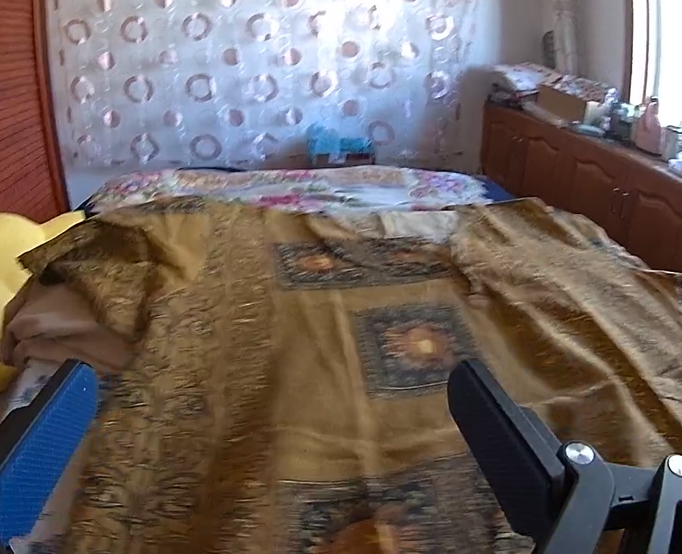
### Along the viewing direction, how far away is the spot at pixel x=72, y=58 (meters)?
1.54

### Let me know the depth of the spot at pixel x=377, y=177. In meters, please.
1.45

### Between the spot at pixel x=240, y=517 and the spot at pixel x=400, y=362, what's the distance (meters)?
0.16

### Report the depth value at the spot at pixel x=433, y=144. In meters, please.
2.16

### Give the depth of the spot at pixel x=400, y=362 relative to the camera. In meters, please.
0.30

